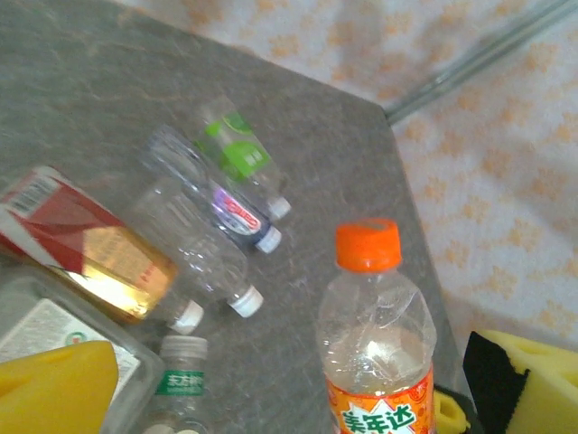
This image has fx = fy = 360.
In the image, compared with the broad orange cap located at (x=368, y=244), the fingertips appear lower.
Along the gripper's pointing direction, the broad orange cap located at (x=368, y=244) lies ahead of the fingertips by 6.9 centimetres.
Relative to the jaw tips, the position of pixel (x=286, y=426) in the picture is lower.
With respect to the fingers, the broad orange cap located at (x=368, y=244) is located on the right.
